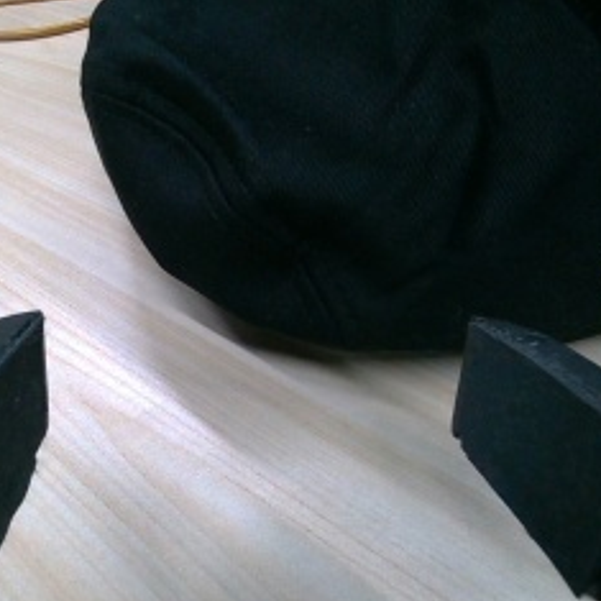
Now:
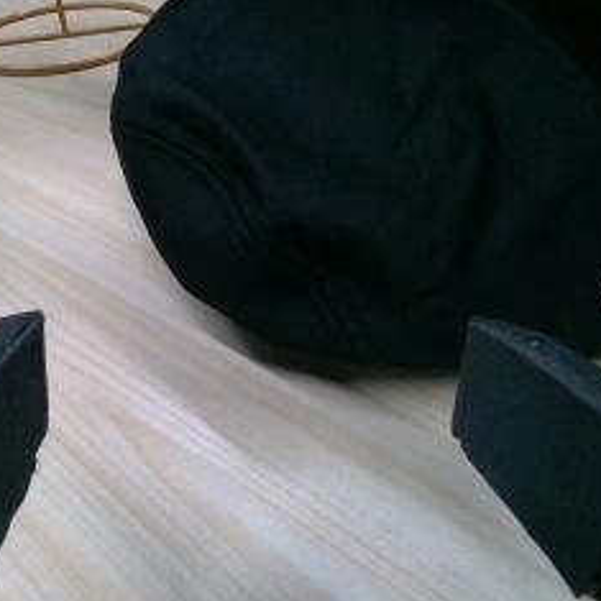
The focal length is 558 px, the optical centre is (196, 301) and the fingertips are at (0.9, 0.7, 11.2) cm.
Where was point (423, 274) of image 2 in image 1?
[415, 251]
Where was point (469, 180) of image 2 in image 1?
[466, 149]
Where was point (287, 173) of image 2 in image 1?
[271, 142]
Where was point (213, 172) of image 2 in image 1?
[190, 141]
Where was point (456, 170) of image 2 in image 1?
[452, 138]
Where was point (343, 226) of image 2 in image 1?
[332, 199]
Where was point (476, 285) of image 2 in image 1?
[472, 263]
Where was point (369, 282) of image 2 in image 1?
[358, 260]
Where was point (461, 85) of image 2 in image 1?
[459, 46]
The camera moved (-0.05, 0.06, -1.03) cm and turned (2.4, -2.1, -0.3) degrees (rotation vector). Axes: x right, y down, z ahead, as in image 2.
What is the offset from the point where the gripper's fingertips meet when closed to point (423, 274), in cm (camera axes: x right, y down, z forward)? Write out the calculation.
Match in image 1: (415, 251)
Lens distortion: small
Corrected for the turn = (415, 251) rotated by (-2.4, 2.1, 0.3) degrees = (438, 275)
Parallax in x = 438 - 423 = 15 px
Pixels from centre = 438 - 196 = 242 px
Depth = (focal length × move right - pixels from centre × move ahead) / parallax = (558 × (-0.05) - 242 × (-1.03)) / 15 = (-27.9 - (-249.26)) / 15 = 221.36 / 15 = 14.8 cm
Right of the camera = (x - centre x) × depth / focal length = (423 - 196) × 14.8 / 558 = 6.0 cm
Down from the camera = (y - centre y) × depth / focal length = (274 - 301) × 14.8 / 558 = -0.7 cm
Offset = (right, down, depth) - fingertips = (6.0, -0.7, 14.8) - (0.9, 0.7, 11.2) = (5.1, -1.4, 3.6) cm
Is that point where the fingertips would close? no
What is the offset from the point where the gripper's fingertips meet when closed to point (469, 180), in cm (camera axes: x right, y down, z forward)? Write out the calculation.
Match in image 1: (466, 149)
Lens distortion: small
Corrected for the turn = (466, 149) rotated by (-2.4, 2.1, 0.3) degrees = (489, 173)
Parallax in x = 489 - 469 = 20 px
Pixels from centre = 489 - 196 = 293 px
Depth = (focal length × move right - pixels from centre × move ahead) / parallax = (558 × (-0.05) - 293 × (-1.03)) / 20 = (-27.9 - (-301.79)) / 20 = 273.89 / 20 = 13.7 cm
Right of the camera = (x - centre x) × depth / focal length = (469 - 196) × 13.7 / 558 = 6.7 cm
Down from the camera = (y - centre y) × depth / focal length = (180 - 301) × 13.7 / 558 = -3.0 cm
Offset = (right, down, depth) - fingertips = (6.7, -3.0, 13.7) - (0.9, 0.7, 11.2) = (5.8, -3.7, 2.5) cm
Is that point where the fingertips would close? no
